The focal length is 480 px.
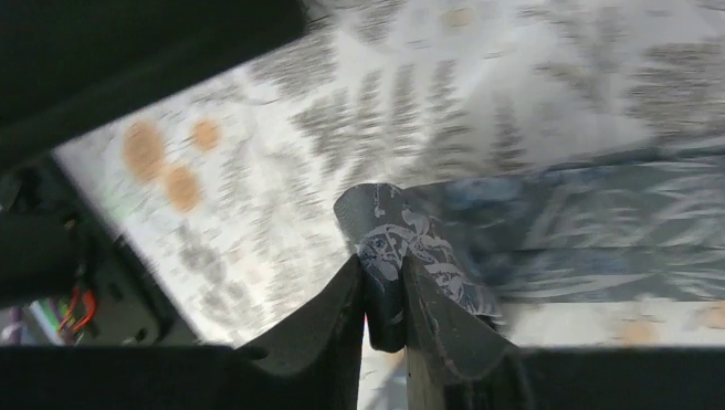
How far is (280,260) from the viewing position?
272mm

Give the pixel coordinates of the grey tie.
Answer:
[687, 218]

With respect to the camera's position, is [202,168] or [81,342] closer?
[202,168]

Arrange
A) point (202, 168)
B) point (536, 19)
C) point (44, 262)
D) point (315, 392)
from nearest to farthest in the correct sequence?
point (315, 392)
point (536, 19)
point (202, 168)
point (44, 262)

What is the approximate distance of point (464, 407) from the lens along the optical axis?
47mm

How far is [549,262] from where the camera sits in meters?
0.193

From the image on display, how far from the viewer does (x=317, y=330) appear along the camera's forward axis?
8.6 centimetres

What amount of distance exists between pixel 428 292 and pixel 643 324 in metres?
0.134

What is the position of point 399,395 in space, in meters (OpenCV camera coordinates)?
(0.018, 0.094, 0.234)

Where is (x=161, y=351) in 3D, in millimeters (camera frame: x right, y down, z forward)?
(-14, 10, 34)

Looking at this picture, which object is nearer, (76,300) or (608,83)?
(608,83)

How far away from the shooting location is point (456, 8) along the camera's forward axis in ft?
0.698

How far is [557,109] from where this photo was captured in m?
0.197

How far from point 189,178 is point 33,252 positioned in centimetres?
11.1

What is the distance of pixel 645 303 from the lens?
18.9 cm

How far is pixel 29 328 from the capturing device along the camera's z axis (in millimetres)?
393

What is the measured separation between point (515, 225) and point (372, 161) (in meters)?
0.078

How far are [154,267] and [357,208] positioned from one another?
21.9 cm
